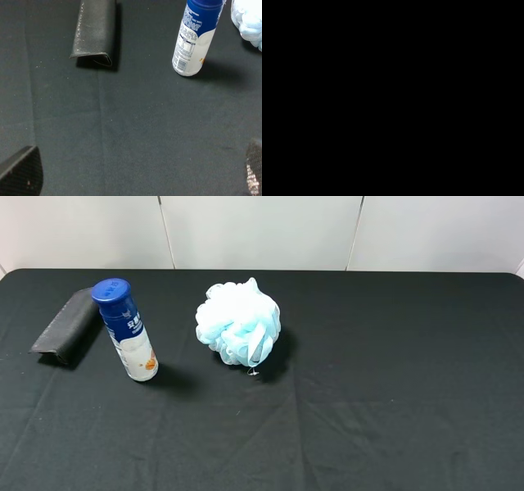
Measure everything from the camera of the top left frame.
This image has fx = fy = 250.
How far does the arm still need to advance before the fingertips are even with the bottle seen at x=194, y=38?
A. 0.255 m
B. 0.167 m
A. 0.255 m
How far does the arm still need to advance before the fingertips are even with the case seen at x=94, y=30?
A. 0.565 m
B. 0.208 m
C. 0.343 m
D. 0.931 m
C. 0.343 m
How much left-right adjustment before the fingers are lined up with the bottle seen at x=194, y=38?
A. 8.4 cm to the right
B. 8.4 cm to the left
A. 8.4 cm to the right
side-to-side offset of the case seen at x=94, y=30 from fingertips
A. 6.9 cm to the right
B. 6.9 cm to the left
B. 6.9 cm to the left
